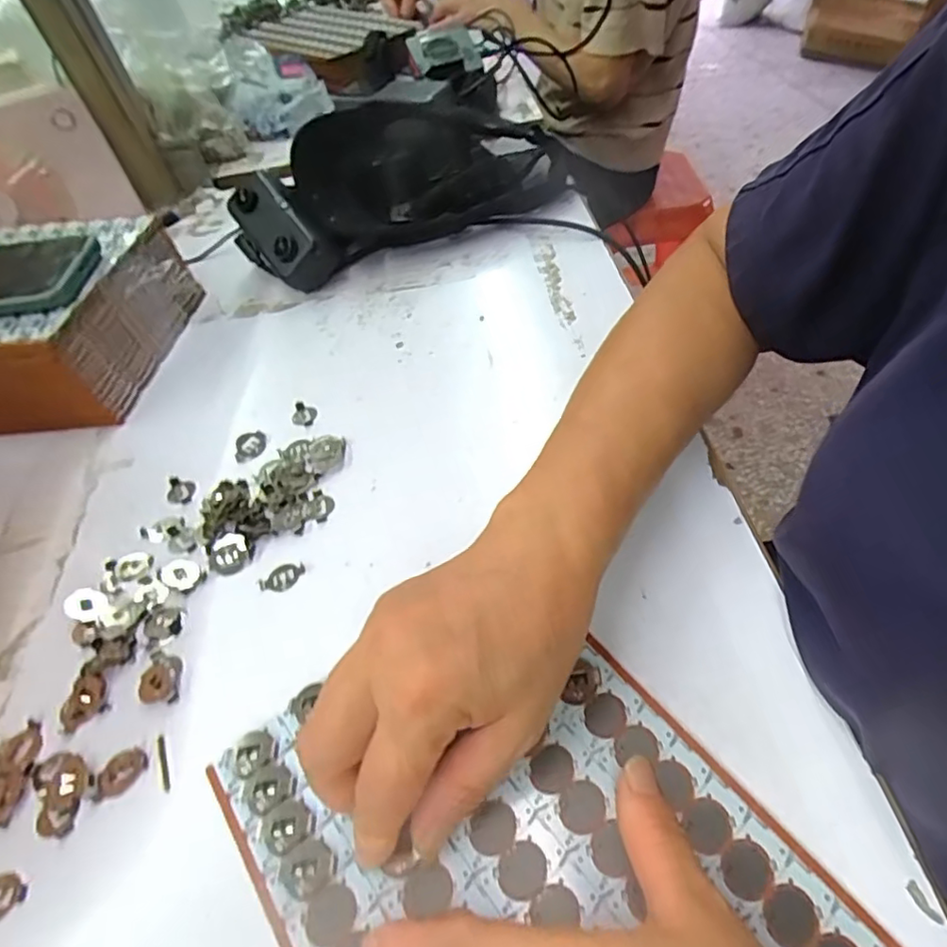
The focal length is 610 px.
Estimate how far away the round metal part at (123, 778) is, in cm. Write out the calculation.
Edge pixels: (91, 800), (144, 750)
Actual size ≈ 3.1 cm
Size in the image = √((144 - 91)² + (800 - 750)²) = 73 px
Depth = focal length × actual size / size in the image = 610 × 3.1 / 73 = 25.9 cm
